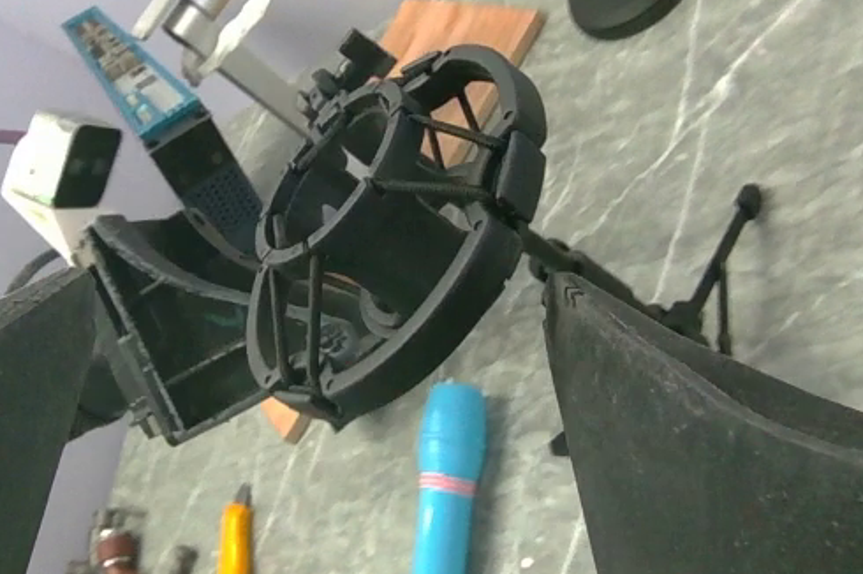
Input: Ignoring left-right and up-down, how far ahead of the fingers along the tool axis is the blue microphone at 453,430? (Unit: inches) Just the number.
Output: 4.7
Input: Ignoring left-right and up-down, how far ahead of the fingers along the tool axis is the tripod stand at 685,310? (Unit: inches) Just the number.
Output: 5.8
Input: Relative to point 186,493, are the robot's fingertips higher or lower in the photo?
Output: higher
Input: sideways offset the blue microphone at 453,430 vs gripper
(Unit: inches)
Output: 3.0 right
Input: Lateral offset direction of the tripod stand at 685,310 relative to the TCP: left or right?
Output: right
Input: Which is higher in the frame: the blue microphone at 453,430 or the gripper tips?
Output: the gripper tips
